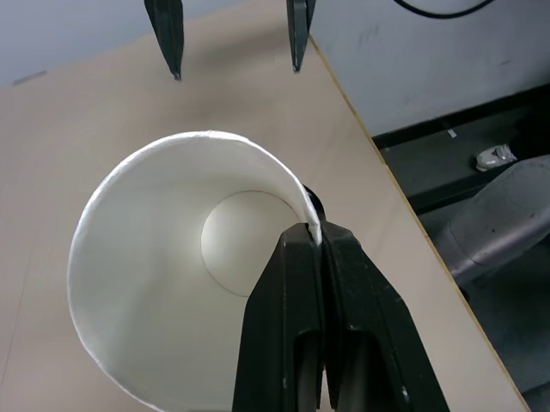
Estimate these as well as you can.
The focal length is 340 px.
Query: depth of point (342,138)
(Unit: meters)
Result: About 0.37 meters
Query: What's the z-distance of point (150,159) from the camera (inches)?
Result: About 3 inches
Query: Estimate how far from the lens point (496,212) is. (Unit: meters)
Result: About 0.41 meters
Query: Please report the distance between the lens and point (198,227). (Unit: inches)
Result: About 6 inches
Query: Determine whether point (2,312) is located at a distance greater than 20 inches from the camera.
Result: No
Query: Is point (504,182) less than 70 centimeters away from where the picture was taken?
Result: Yes
